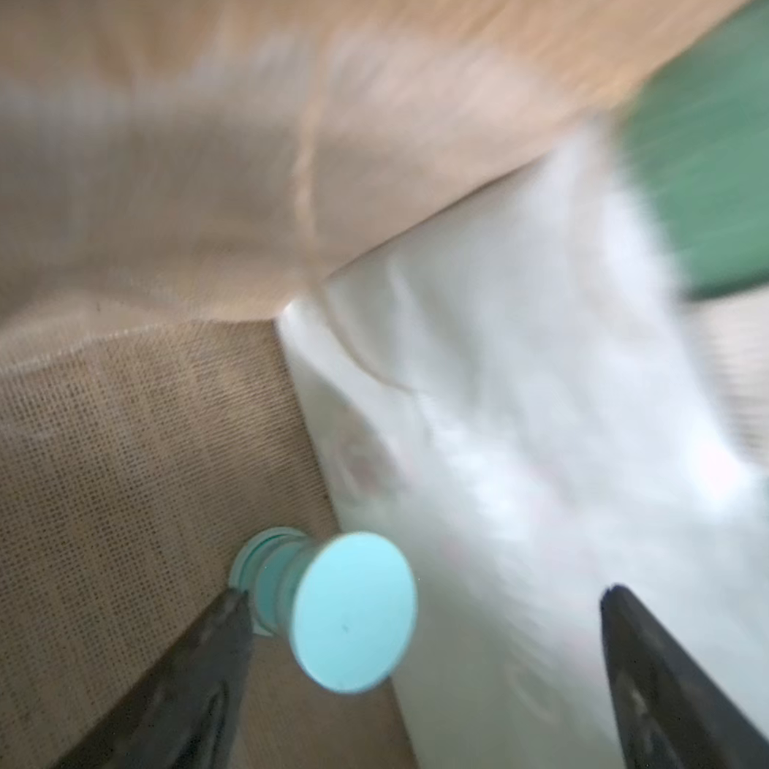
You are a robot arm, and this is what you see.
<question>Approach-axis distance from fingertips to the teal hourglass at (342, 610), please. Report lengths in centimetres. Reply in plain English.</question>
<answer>The teal hourglass at (342, 610) lies ahead of the gripper tips, along the gripper axis, by 4.0 cm.</answer>
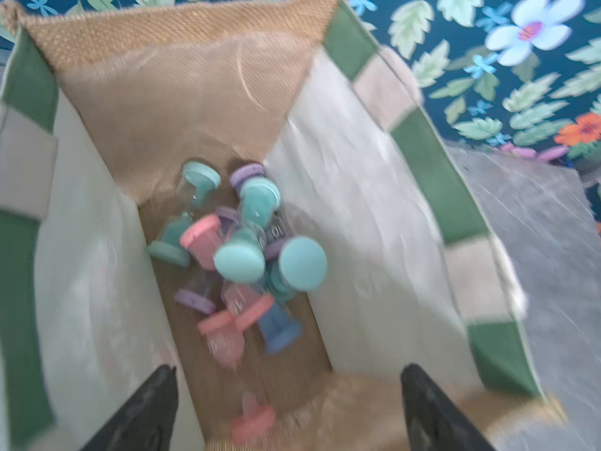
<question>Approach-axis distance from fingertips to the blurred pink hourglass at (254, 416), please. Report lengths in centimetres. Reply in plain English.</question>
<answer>The blurred pink hourglass at (254, 416) lies ahead of the gripper tips, along the gripper axis, by 11.4 cm.</answer>
